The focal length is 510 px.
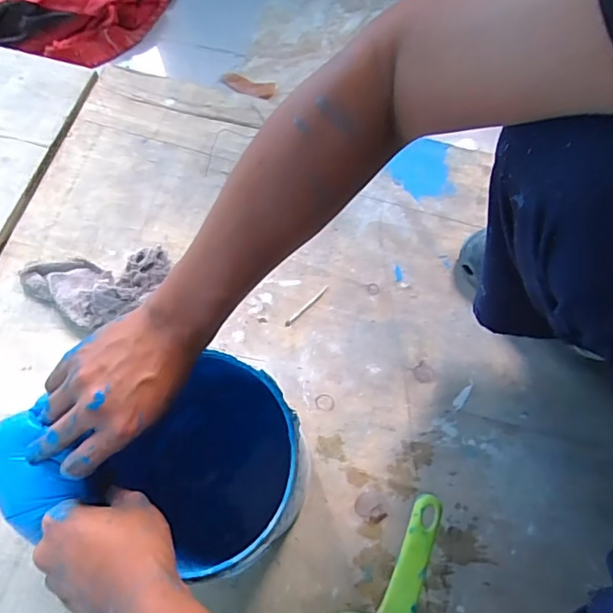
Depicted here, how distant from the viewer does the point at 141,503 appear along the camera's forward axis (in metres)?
0.399

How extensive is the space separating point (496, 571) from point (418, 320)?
11.66 inches

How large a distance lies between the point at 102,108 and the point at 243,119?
0.697ft

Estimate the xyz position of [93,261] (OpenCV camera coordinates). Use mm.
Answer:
(-280, -59, 670)

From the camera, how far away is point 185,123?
0.753 metres

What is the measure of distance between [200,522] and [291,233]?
342 millimetres

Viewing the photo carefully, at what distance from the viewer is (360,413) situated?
614mm

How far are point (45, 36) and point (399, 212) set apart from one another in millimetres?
672

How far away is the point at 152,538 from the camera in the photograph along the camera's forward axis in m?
0.362

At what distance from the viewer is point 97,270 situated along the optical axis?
663 millimetres

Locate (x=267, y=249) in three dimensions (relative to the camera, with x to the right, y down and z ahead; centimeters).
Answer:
(-2.9, -4.3, 38.3)

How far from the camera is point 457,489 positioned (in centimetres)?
58.7

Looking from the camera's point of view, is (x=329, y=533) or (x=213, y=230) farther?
(x=329, y=533)

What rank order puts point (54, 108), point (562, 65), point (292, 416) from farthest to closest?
point (54, 108) → point (292, 416) → point (562, 65)

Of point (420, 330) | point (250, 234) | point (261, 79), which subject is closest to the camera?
point (250, 234)

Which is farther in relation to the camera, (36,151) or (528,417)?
(36,151)

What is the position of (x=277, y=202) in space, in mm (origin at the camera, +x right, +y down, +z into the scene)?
(-21, -73, 362)

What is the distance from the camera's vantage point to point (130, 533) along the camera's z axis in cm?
36.3

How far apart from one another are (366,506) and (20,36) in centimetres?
91.0

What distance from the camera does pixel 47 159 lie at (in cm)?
72.3

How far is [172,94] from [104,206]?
0.206 metres

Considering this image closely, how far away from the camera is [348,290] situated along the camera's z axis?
0.668 m

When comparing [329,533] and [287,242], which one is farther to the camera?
[329,533]
